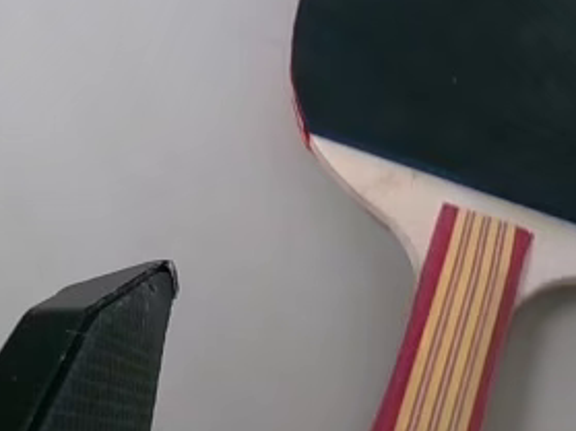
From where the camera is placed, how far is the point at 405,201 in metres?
0.19

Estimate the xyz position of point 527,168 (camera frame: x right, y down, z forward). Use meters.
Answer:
(0.058, -0.011, 0.192)

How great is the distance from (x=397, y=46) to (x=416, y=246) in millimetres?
54

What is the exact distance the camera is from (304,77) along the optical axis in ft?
0.66

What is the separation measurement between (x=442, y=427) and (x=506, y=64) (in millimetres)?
95

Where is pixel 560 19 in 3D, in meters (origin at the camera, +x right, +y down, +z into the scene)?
(0.071, -0.051, 0.208)

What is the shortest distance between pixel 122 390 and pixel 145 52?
0.15 m

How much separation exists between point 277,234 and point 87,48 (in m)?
0.07

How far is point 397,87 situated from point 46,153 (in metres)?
0.09

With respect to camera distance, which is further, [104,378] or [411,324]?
[411,324]

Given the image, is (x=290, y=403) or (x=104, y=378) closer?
(x=104, y=378)

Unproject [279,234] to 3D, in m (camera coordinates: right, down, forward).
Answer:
(-0.002, 0.005, 0.204)

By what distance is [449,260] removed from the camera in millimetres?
174

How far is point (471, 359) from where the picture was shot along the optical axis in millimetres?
163

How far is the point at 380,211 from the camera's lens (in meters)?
0.19

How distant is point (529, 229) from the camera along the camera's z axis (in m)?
0.18

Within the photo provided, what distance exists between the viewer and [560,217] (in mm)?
187

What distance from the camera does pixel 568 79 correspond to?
0.20 metres

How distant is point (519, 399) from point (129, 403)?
0.12 m

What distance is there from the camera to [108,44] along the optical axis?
0.22 meters
